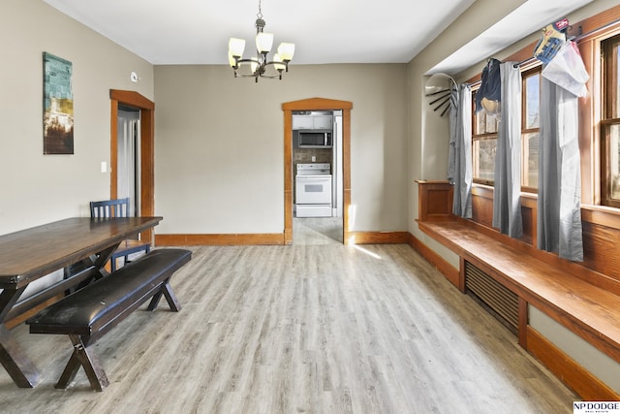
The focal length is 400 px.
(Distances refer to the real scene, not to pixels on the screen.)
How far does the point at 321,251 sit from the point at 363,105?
2259 mm

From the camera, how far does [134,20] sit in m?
4.11

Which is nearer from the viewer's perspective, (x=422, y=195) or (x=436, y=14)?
(x=436, y=14)

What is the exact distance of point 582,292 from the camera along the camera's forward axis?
2.47 metres

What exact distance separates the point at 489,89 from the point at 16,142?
4214mm

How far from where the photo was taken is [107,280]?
263cm

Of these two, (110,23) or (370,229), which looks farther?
(370,229)

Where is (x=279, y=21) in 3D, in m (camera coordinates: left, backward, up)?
(0.31, -4.11, 1.90)

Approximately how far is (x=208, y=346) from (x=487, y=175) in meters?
3.51

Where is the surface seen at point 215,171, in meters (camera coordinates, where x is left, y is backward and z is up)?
(1.42, -6.04, 0.54)

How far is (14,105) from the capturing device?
3.12m

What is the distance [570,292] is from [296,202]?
684 cm

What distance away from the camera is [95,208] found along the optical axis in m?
4.30

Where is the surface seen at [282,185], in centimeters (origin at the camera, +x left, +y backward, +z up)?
(42, -604, 32)

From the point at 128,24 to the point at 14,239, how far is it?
8.47ft

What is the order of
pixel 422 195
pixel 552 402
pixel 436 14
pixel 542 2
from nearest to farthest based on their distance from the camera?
pixel 552 402
pixel 542 2
pixel 436 14
pixel 422 195

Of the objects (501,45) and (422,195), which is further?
(422,195)

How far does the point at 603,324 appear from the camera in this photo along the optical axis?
199cm

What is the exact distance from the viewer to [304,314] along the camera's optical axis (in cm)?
330

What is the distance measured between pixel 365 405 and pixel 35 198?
3.11 metres

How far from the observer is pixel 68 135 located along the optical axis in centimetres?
382

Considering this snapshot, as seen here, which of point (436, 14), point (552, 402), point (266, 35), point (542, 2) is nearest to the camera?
point (552, 402)

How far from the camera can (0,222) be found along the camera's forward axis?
300 cm
